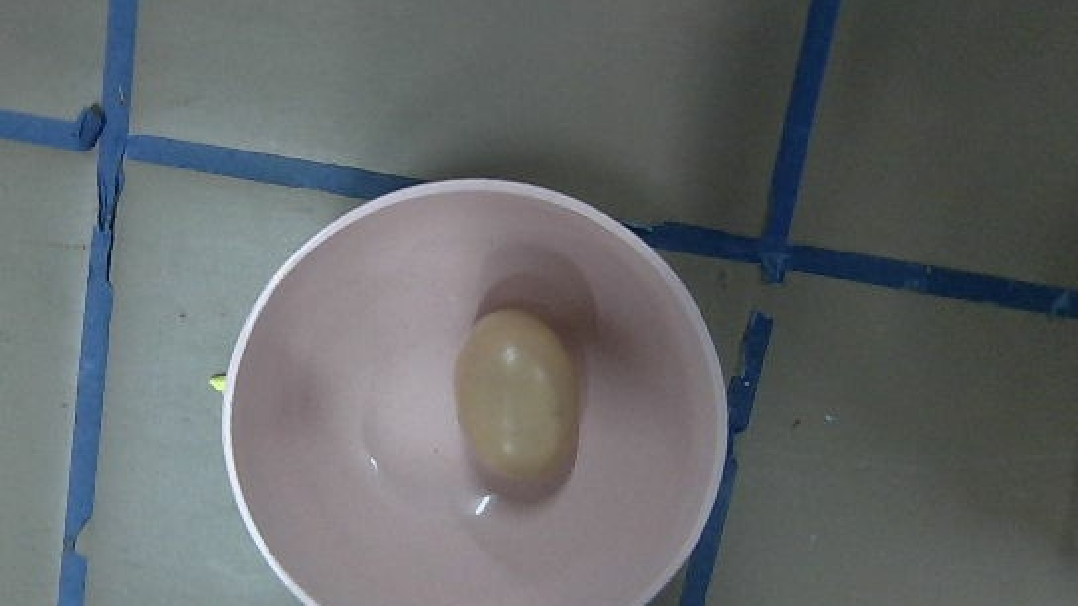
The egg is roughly 4 cm across.
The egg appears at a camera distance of 29 cm.
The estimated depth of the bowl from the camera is 32 cm.
